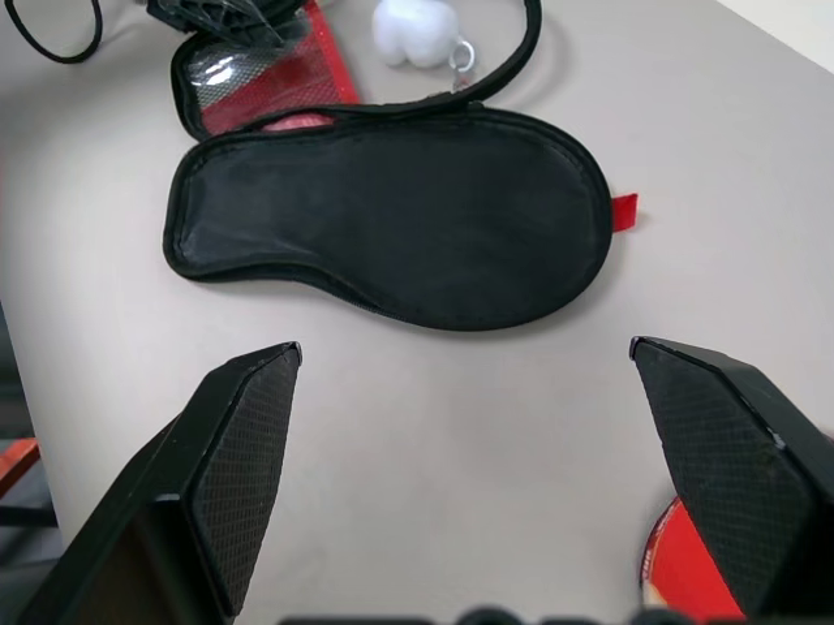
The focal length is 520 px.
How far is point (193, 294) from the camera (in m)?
0.290
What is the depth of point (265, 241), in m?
0.293
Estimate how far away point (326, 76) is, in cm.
34.2
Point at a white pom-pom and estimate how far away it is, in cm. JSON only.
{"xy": [418, 31], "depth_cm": 33.1}
